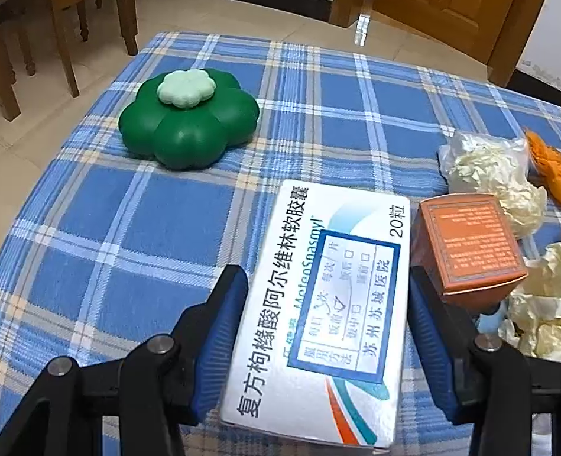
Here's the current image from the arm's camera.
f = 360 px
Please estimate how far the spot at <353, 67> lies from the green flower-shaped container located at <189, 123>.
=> 18.6 cm.
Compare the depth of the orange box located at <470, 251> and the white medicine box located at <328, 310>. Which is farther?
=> The orange box.
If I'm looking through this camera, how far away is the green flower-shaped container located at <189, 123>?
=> 21.0 cm.
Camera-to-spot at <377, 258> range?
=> 10.8 cm.
